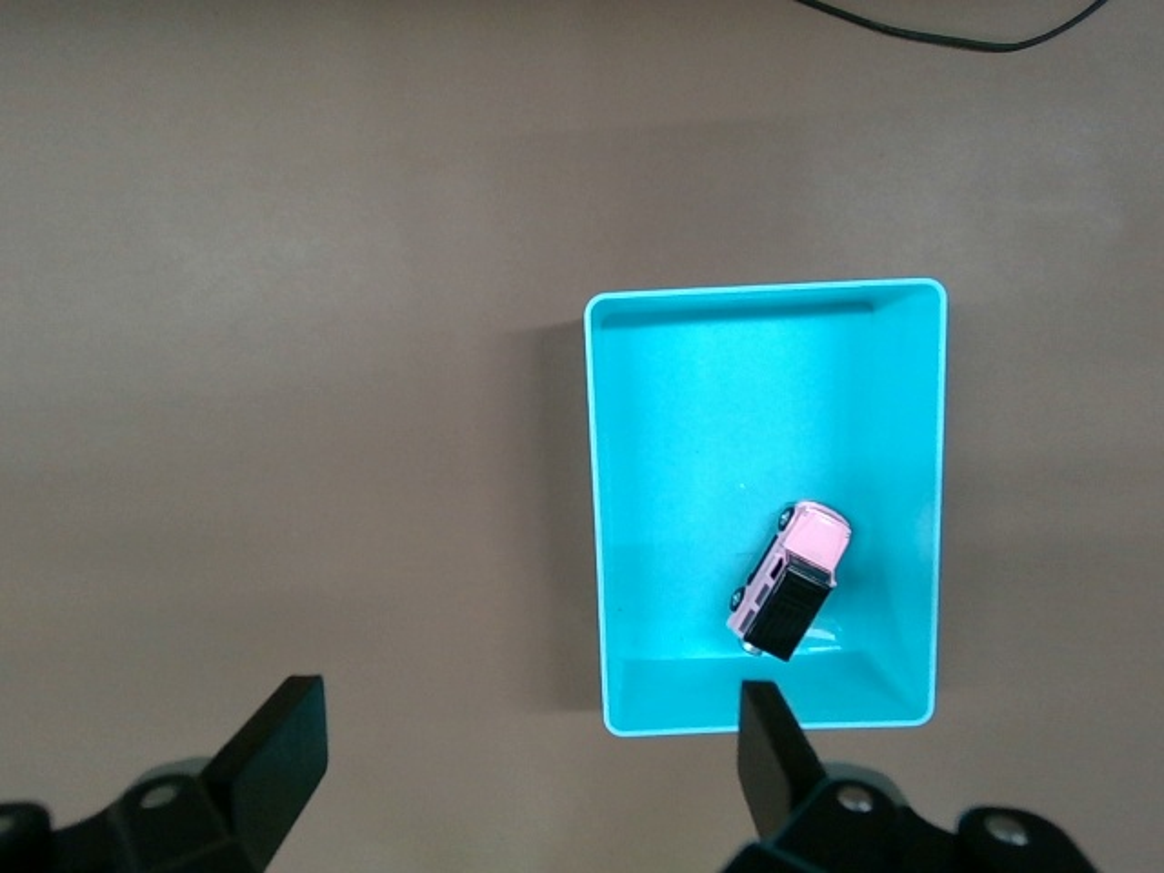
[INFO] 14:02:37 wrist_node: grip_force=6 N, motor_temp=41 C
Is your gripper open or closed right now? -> It's open.
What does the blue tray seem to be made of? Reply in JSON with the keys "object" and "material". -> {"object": "blue tray", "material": "plastic"}
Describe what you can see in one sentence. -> A pink and black toy car sits in a bright blue rectangular tray on a plain brownish-grey surface, with two black gripper fingers at the bottom and a dark cable at the top.
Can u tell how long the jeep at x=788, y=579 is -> Looks like 12.7 centimeters.
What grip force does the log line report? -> The log line reports a grip force of 6 N.
